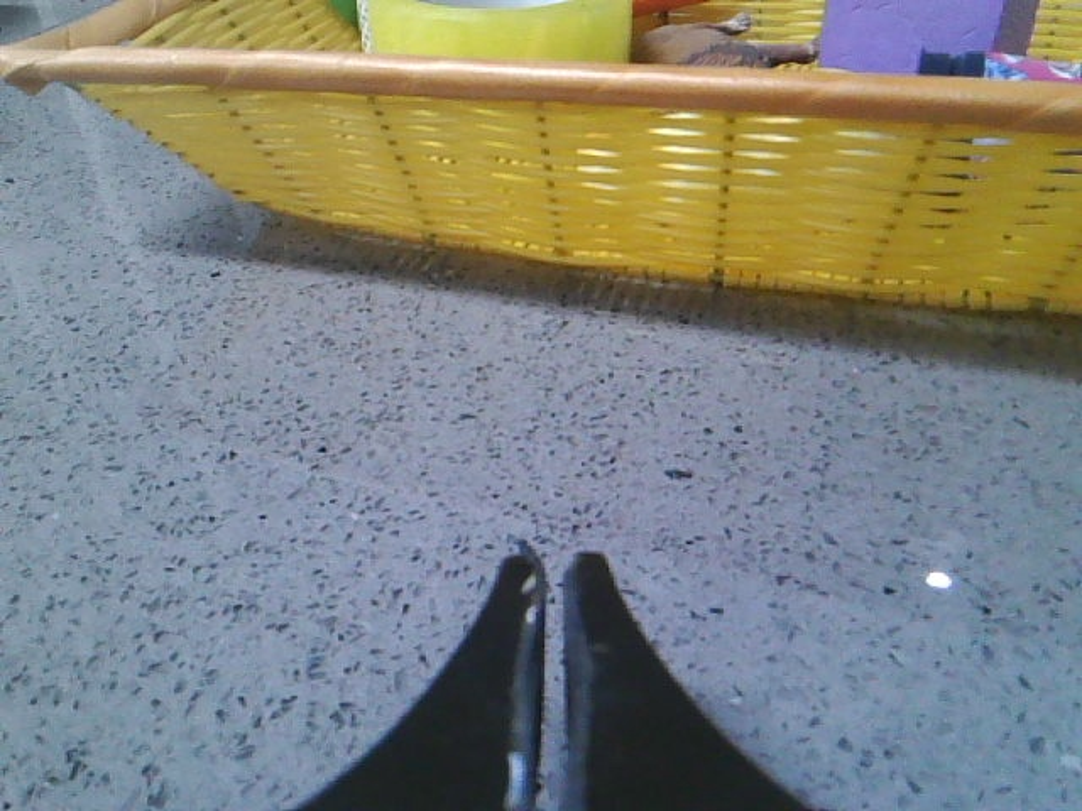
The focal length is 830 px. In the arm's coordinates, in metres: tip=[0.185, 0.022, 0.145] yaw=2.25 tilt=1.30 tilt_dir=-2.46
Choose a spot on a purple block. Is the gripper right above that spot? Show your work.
Purple block: at (912, 29)
Spot straight below the gripper: (565, 760)
Gap right in the picture ≈ 0.136 m
Gap up in the picture ≈ 0.236 m
Picture right, in the arm's axes = (cos(yaw), sin(yaw)) = (cos(2.25), sin(2.25)) = (-0.628, 0.778)
Picture up, in the arm's axes = (-sin(yaw), cos(yaw)) = (-0.778, -0.628)
Move = gap right · picture right + gap up · picture up = 0.136 · (-0.628, 0.778) + 0.236 · (-0.778, -0.628) = (-0.269, -0.042) m
New position = tip + move = (0.185, 0.022) + (-0.269, -0.042) = (-0.084, -0.020) m
Length of the move = √((-0.269)² + (-0.042)²) = 0.272 m
Lined up (within 0.02 m)? 0.272 ≥ 0.02, so no
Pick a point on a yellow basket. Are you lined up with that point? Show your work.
Yellow basket: at (558, 169)
Spot straight below the gripper: (565, 760)
Gap right in the picture ≈ 0.007 m
Gap up in the picture ≈ 0.132 m
Picture right, in the arm's axes = (cos(yaw), sin(yaw)) = (cos(2.25), sin(2.25)) = (-0.628, 0.778)
Picture up, in the arm's axes = (-sin(yaw), cos(yaw)) = (-0.778, -0.628)
Move = gap right · picture right + gap up · picture up = 0.007 · (-0.628, 0.778) + 0.132 · (-0.778, -0.628) = (-0.107, -0.077) m
New position = tip + move = (0.185, 0.022) + (-0.107, -0.077) = (0.078, -0.055) m
Length of the move = √((-0.107)² + (-0.077)²) = 0.132 m
Lined up (within 0.02 m)? 0.132 ≥ 0.02, so no
